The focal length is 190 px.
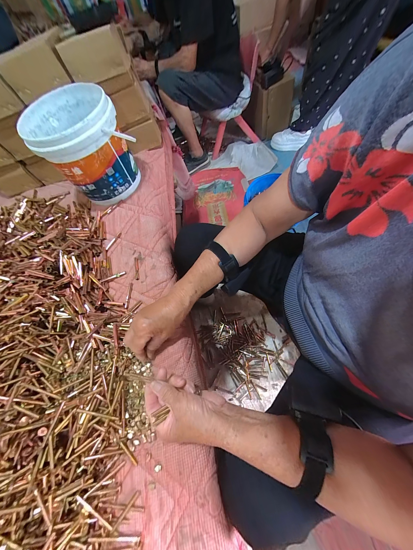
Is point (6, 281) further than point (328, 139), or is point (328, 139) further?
point (6, 281)

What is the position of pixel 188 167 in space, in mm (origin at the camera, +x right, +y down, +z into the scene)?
(-115, -706, 1251)

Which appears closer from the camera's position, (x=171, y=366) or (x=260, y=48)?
(x=171, y=366)

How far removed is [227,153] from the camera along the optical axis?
1347 mm

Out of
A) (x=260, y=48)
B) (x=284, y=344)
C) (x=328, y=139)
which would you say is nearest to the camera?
(x=328, y=139)

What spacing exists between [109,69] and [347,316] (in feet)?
2.422

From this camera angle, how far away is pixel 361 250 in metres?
0.254

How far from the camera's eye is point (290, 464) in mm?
224

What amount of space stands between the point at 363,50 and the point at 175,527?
5.419ft

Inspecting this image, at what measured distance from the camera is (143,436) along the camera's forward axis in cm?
31.1

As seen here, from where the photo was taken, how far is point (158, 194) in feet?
1.895

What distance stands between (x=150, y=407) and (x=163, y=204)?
0.515m

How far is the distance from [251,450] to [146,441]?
178mm

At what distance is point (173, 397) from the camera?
271 millimetres

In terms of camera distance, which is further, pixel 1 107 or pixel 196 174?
pixel 196 174

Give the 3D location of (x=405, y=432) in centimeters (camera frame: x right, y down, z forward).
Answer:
(29.9, 23.7, 28.6)

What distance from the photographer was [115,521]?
270 mm

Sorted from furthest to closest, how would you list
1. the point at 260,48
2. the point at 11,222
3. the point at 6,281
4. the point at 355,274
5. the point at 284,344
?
the point at 260,48
the point at 284,344
the point at 11,222
the point at 6,281
the point at 355,274

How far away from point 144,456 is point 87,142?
1.970 ft

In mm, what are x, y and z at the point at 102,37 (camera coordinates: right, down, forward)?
(-225, -514, 410)

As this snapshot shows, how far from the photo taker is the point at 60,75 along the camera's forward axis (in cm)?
45.0

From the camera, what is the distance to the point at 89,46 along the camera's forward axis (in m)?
0.409
